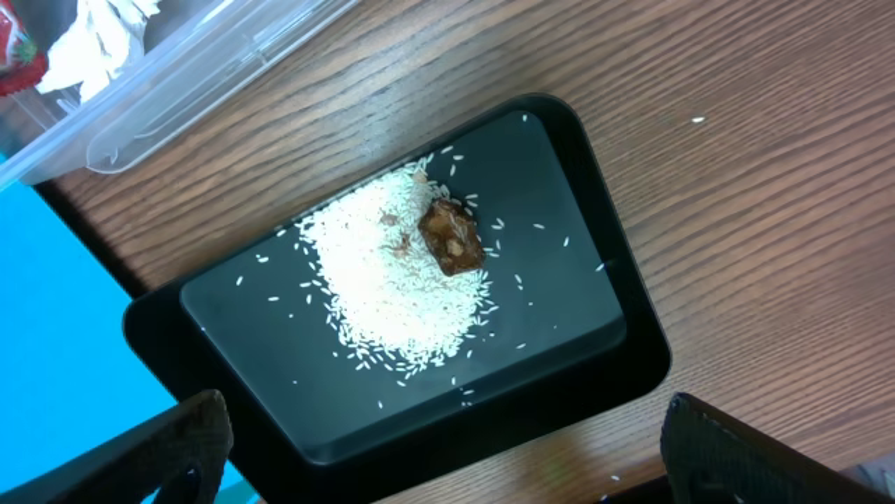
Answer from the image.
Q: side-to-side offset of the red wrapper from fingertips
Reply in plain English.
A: I'd say 20.0 cm to the left.
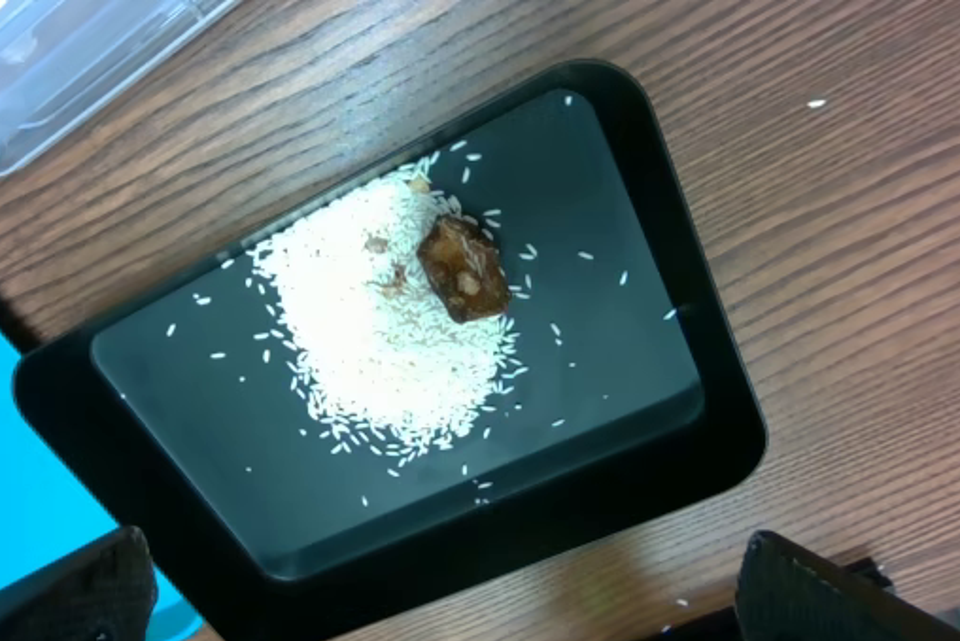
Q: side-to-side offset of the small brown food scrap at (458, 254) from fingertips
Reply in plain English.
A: I'd say 0.5 cm to the right.
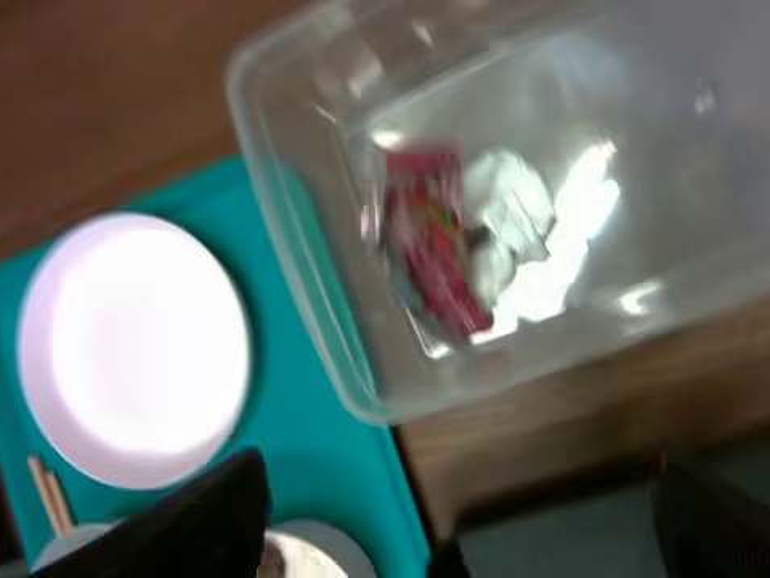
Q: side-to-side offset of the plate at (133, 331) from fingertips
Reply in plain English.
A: I'd say 23.2 cm to the left.
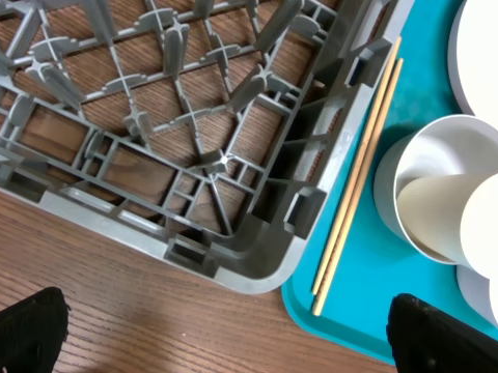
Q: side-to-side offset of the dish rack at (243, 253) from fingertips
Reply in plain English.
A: I'd say 1.0 cm to the right.
